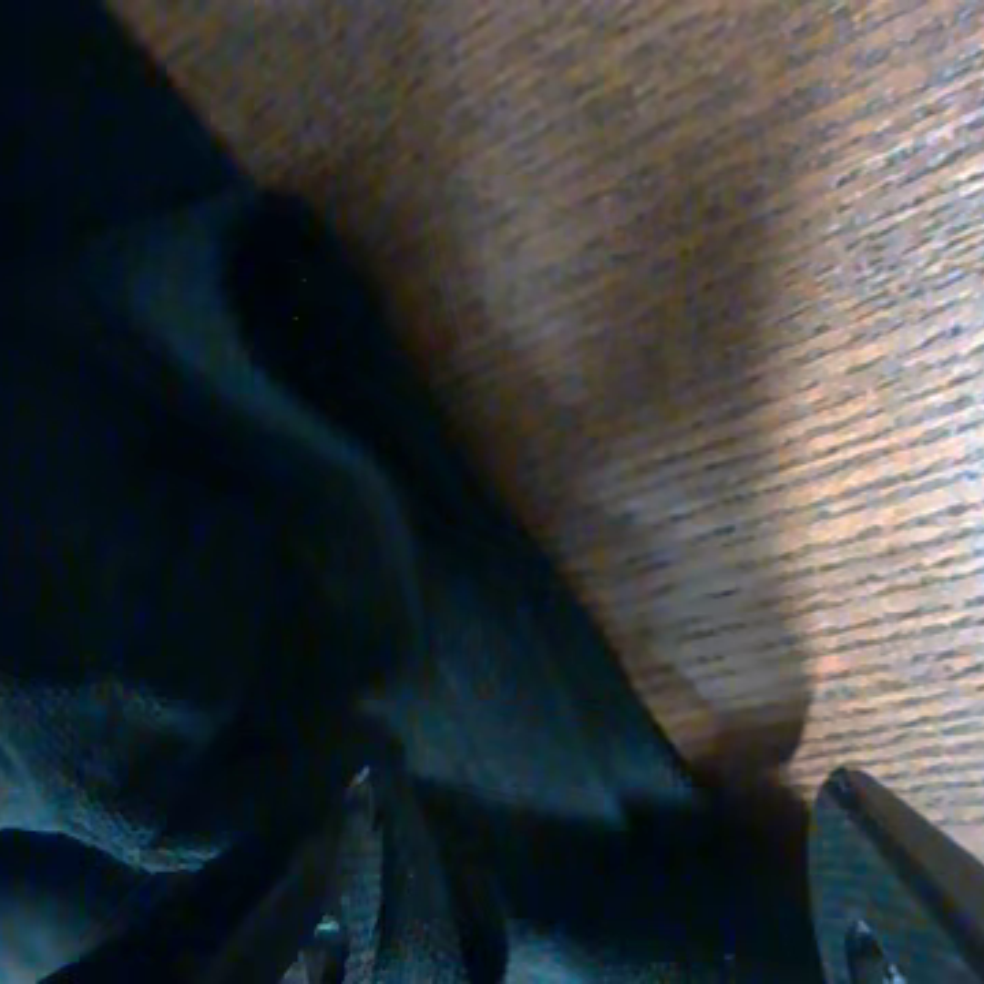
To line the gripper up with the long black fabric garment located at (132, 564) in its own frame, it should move 53 mm to the left and 22 mm up.
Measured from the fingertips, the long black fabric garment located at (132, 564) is 59 mm away.
